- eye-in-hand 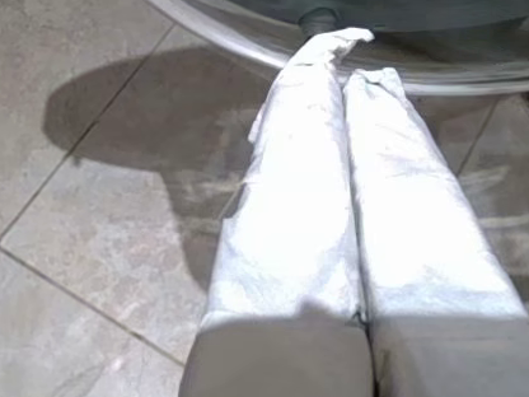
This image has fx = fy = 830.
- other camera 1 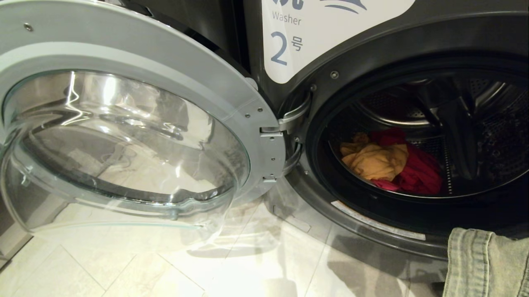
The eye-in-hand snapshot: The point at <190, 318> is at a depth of 0.79m.
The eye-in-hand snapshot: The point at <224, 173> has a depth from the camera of 0.83m.
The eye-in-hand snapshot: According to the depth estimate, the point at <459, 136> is 0.87m from the camera.
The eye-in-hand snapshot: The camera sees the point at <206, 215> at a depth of 0.81m.
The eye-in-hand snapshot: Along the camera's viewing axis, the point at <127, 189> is 0.83m out.
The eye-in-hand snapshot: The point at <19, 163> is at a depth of 0.84m.
